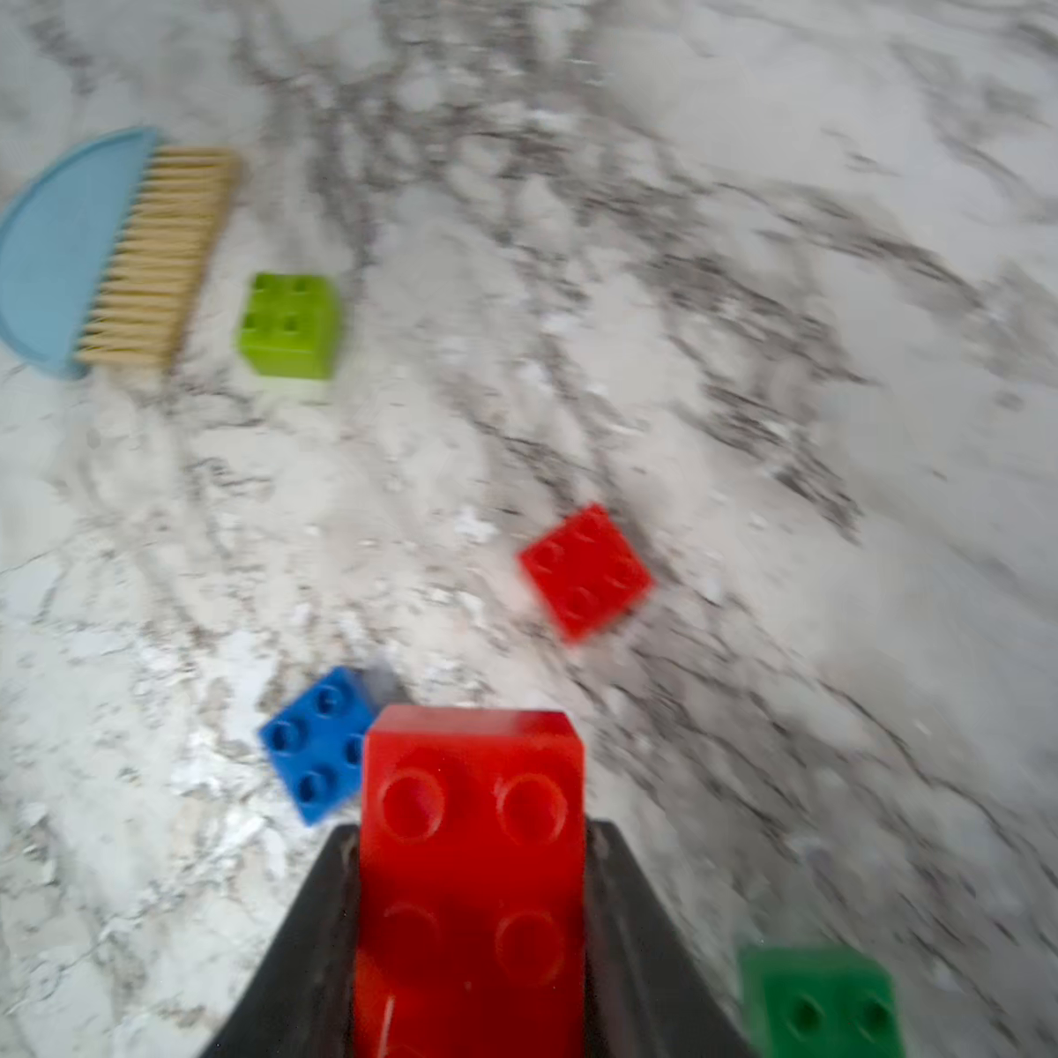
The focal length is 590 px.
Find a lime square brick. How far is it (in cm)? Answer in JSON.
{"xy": [291, 321], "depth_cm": 22.1}
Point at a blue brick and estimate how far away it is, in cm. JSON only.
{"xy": [315, 736], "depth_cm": 17.6}
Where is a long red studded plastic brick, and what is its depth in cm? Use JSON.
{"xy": [467, 964], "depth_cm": 8.1}
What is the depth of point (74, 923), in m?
0.19
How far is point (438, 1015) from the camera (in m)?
0.08
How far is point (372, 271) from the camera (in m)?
0.25
